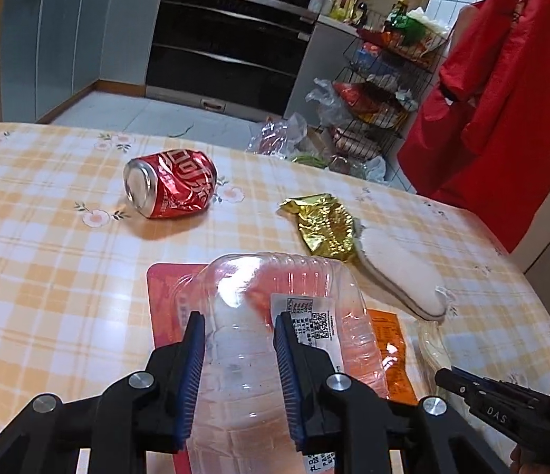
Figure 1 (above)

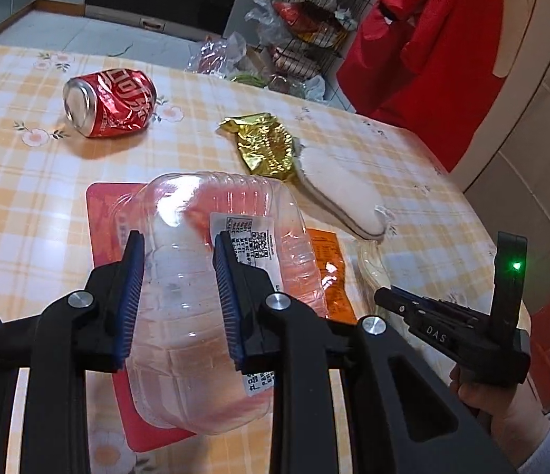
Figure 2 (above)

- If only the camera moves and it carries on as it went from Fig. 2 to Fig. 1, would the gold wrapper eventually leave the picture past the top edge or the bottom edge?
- The bottom edge.
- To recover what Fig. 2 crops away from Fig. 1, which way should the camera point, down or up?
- Up.
